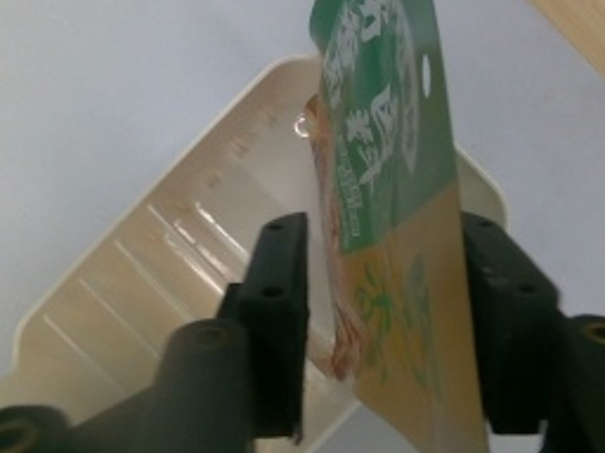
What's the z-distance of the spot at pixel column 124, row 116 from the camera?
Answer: 32.0 centimeters
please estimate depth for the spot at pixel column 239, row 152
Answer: 30.9 centimeters
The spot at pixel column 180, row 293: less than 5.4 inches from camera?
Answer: no
